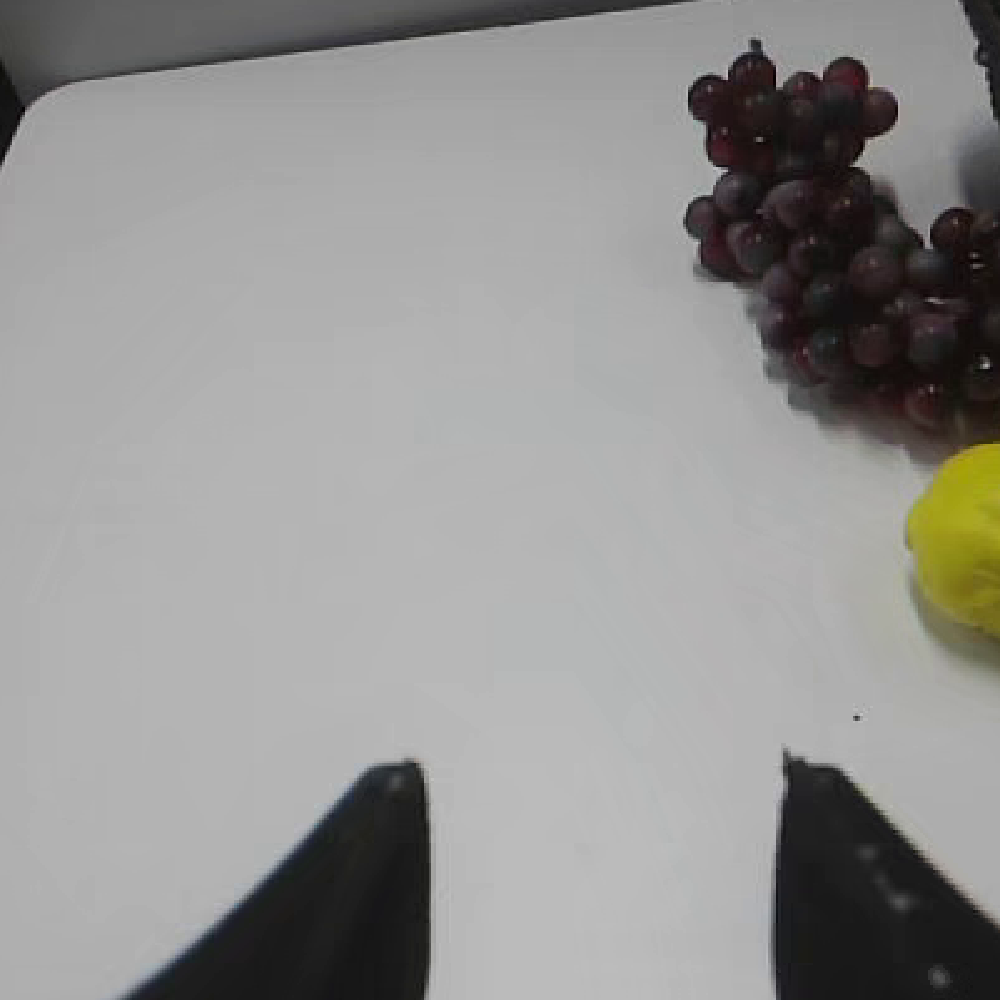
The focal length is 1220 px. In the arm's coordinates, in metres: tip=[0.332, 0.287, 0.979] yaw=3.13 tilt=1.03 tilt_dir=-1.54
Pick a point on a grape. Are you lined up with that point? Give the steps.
Grape: pixel (851, 250)
Where the gripper would land if lowered vertically: below the image
Error right in the image ~ 0.089 m
Error up in the image ~ 0.330 m
Image right, in the arm's axes = (cos(yaw), sin(yaw)) = (cos(3.13), sin(3.13)) = (-1.000, 0.012)
Image up, in the arm's axes = (-sin(yaw), cos(yaw)) = (-0.012, -1.000)
Move = error right * image right + error up * image up = 0.089 * (-1.000, 0.012) + 0.330 * (-0.012, -1.000) = (-0.093, -0.329) m
Target = tip + move = (0.332, 0.287) + (-0.093, -0.329) = (0.239, -0.042) m
Distance to move = sqrt((-0.093)**2 + (-0.329)**2) = 0.342 m
Lined up (within 0.02 m)? 0.342 >= 0.02, so no
